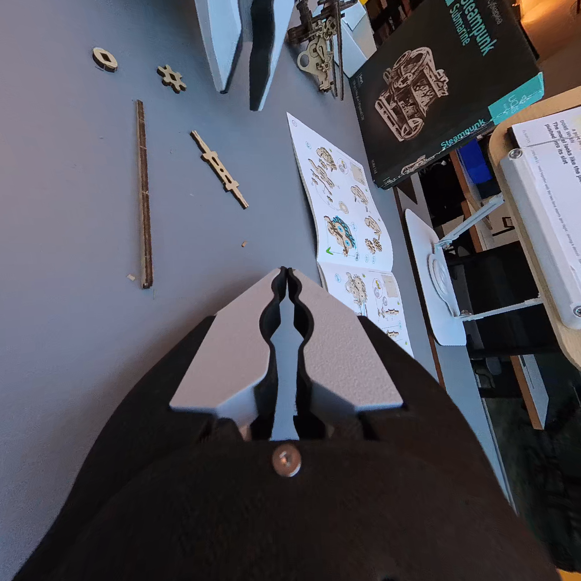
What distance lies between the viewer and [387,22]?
2342mm

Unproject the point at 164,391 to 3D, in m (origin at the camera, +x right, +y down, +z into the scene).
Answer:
(-0.035, 0.028, 0.068)

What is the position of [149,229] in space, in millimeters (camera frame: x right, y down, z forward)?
(-65, -28, 112)

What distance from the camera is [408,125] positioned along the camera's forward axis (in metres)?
0.31

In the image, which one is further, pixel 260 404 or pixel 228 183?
pixel 228 183

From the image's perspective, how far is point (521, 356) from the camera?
47.45 inches

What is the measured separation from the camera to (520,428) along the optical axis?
151.98 inches

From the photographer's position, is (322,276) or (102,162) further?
(322,276)

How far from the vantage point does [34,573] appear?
4.0cm

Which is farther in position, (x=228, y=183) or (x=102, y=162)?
(x=228, y=183)

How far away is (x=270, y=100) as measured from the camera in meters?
0.22

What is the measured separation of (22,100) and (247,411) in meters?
0.15

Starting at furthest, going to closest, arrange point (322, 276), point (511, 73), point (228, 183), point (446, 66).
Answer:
point (446, 66), point (511, 73), point (322, 276), point (228, 183)

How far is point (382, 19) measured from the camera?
2.23 metres

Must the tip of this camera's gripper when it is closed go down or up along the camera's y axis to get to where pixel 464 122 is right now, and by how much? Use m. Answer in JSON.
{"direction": "up", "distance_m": 0.168}

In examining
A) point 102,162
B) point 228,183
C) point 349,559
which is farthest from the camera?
point 228,183

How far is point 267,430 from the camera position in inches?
5.21

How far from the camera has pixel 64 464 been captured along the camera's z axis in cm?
8.0

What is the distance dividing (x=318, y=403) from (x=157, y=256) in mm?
100

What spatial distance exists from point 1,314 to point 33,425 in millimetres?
37

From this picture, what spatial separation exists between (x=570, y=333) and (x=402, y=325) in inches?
6.16

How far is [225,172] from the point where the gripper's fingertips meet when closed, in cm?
7.5

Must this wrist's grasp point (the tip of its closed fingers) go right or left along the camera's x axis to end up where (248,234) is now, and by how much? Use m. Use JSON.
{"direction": "left", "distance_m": 0.026}

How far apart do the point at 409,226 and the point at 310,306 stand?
0.36 meters

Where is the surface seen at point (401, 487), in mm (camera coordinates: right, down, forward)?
(21, 37, 46)

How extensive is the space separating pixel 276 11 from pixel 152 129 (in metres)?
0.10

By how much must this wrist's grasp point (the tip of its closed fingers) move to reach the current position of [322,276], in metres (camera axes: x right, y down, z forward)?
(0.028, 0.001, 0.048)
